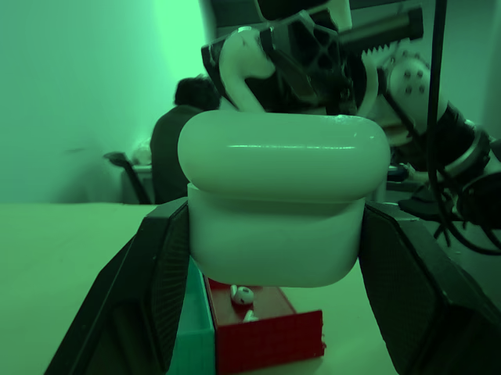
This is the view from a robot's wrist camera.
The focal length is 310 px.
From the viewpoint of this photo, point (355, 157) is 0.075 m away.
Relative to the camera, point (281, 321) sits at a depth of 0.212 m.
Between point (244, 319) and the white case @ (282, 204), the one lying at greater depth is point (244, 319).
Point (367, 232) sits 0.087 m from the camera.
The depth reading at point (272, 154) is 0.076 m.
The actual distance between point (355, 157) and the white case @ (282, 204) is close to 0.023 m.
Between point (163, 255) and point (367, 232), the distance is 0.056 m.
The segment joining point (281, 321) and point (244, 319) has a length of 0.055 m.
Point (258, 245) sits 0.085 m from the camera.
